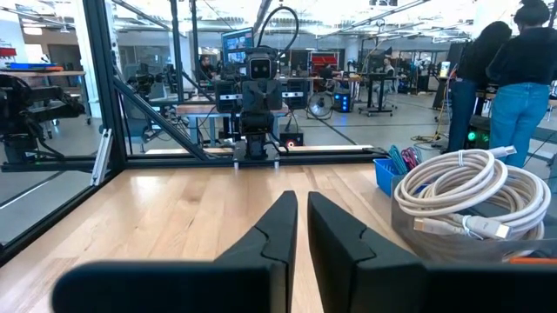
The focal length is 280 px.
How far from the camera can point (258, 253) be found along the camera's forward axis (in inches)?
2.38

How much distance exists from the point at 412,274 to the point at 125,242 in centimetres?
47.5

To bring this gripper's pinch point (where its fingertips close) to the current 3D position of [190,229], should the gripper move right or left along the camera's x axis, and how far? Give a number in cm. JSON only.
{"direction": "left", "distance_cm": 15.4}

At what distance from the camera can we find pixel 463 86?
2.791 m

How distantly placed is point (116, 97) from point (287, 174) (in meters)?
0.465

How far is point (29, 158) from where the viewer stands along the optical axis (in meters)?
0.750

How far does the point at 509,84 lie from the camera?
219.2cm

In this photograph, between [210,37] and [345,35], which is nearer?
[210,37]

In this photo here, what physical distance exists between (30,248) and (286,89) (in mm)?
511

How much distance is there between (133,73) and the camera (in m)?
2.146

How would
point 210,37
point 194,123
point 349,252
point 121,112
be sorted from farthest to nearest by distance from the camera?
point 210,37
point 194,123
point 121,112
point 349,252

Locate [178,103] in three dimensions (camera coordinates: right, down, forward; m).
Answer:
(-0.738, -0.391, 2.119)

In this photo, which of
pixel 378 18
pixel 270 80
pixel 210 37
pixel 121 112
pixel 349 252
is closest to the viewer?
pixel 349 252

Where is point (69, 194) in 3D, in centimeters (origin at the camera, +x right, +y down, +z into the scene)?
(-44.5, 8.4, 60.0)

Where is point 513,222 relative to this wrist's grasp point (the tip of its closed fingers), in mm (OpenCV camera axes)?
(254, 57, 203)

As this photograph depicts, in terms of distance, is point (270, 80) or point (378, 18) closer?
point (270, 80)

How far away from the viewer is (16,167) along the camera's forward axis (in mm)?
709

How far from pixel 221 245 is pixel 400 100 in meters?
4.973

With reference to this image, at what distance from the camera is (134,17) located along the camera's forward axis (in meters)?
3.598

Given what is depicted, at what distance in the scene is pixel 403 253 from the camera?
6.2 centimetres

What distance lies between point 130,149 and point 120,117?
0.110m

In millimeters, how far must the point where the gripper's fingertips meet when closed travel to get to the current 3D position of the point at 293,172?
614

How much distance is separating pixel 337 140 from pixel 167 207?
8.900ft

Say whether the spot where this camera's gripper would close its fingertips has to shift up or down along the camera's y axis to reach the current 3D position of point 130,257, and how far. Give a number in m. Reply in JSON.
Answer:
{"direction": "down", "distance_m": 0.125}

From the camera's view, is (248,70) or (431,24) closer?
(248,70)

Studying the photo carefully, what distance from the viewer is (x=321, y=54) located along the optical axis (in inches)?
168.16

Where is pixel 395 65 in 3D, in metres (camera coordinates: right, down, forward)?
(1.880, -1.418, 4.460)
